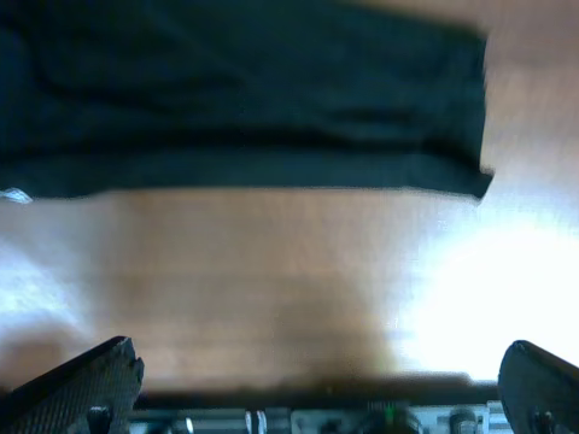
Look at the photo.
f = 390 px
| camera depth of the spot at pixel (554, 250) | 0.349 meters. |
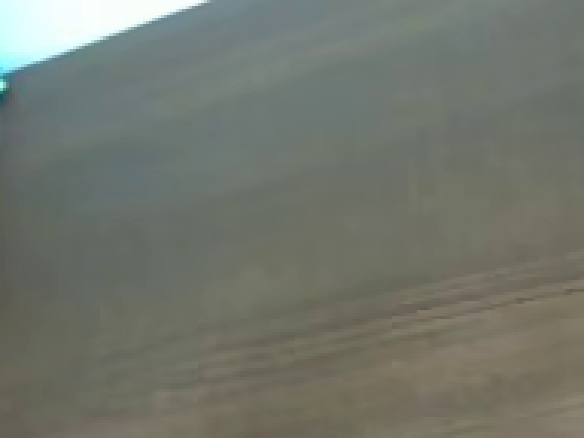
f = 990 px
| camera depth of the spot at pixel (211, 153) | 0.762 meters. |
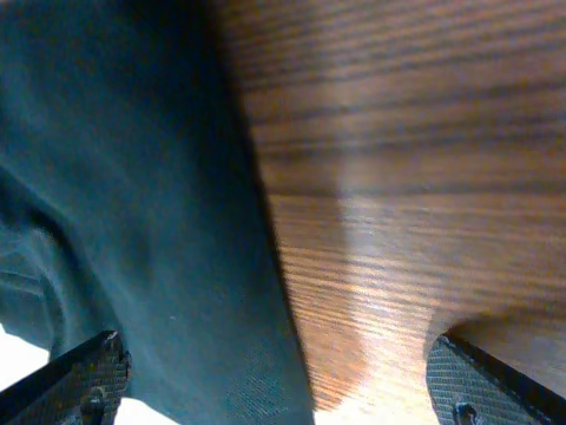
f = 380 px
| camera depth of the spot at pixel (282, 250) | 0.116 meters. |
